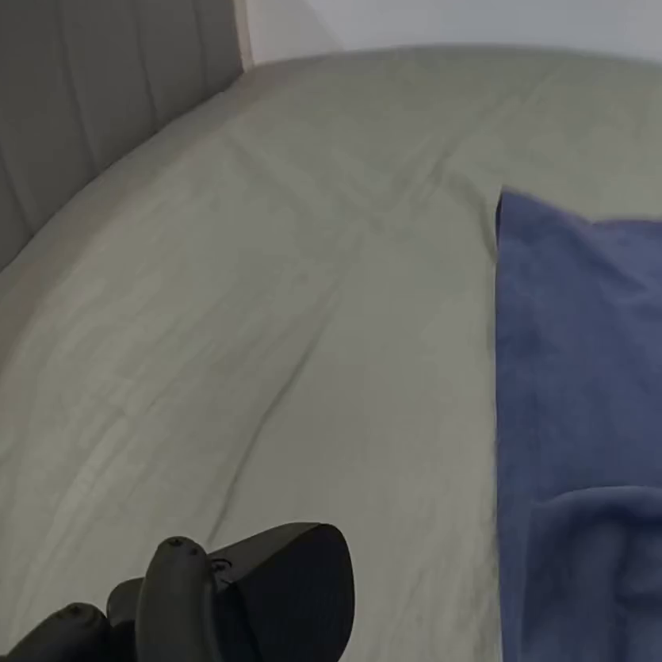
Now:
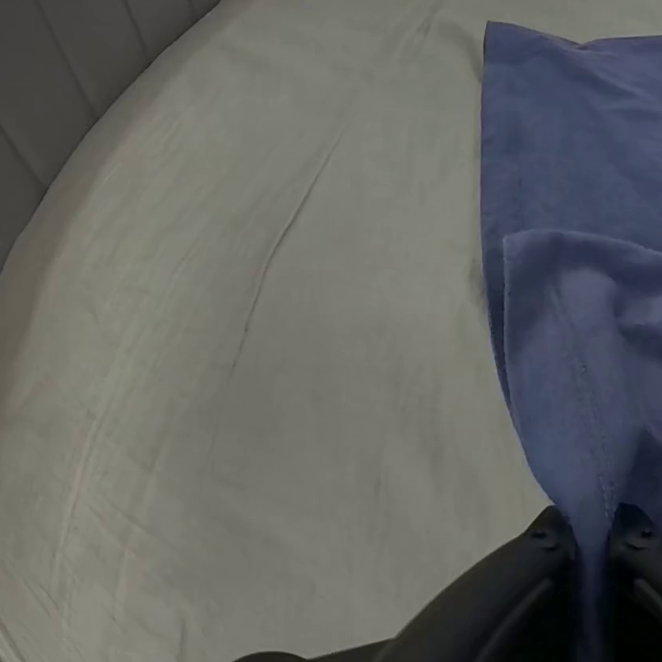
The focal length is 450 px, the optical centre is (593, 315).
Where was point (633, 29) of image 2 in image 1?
[643, 205]
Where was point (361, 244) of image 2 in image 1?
[360, 428]
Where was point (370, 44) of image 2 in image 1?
[379, 182]
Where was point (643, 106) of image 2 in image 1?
[656, 301]
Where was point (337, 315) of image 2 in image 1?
[332, 506]
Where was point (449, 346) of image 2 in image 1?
[456, 563]
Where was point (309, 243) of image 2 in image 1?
[303, 413]
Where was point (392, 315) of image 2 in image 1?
[393, 519]
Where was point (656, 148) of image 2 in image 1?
out of view
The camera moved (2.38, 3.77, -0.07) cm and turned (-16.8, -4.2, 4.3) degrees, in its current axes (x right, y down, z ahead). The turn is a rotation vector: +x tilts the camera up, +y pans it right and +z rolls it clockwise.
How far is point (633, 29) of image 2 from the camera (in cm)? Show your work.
In image 1: (643, 205)
Lens distortion: too large to triangulate
Depth ~ 32.1 cm
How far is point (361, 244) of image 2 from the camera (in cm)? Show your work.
In image 1: (360, 428)
Lens distortion: too large to triangulate
Depth ~ 20.3 cm
